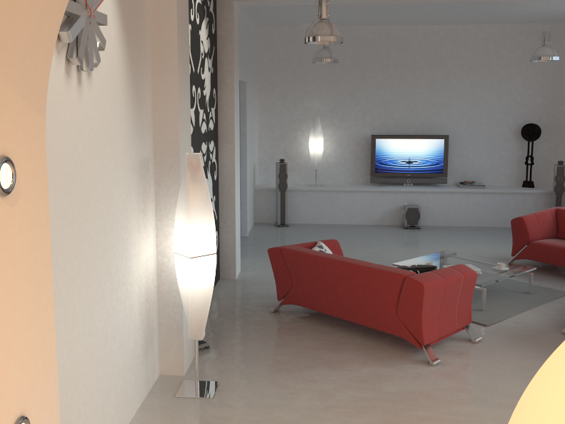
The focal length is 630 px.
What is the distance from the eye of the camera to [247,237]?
10.2 m

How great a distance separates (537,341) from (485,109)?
646cm

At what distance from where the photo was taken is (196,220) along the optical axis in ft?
14.6

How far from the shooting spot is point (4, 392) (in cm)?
161

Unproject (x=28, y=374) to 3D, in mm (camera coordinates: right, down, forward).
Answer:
(-699, 448, 1739)

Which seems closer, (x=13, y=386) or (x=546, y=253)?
(x=13, y=386)

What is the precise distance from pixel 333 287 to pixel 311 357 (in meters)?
0.73

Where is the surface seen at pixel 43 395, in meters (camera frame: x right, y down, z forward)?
(-0.69, 0.53, 1.84)

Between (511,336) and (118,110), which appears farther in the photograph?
(511,336)

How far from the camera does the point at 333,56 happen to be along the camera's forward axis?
8.89 m

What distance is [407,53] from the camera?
11315 millimetres

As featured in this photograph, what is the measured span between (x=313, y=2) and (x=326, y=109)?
4.28 meters

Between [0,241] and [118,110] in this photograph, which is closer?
[0,241]

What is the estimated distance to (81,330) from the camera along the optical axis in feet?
11.2

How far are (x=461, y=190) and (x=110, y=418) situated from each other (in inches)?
330

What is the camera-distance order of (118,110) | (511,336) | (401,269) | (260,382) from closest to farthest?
(118,110) < (260,382) < (401,269) < (511,336)

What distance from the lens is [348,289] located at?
5.70 meters

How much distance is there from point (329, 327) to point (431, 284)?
4.27 feet

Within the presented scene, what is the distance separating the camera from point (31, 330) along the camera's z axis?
1749 millimetres

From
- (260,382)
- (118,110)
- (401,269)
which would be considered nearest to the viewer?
(118,110)

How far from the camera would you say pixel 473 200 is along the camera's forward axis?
11071mm

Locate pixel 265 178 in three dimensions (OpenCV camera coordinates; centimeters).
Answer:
(-32, -63, 1188)

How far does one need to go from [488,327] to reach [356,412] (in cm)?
227
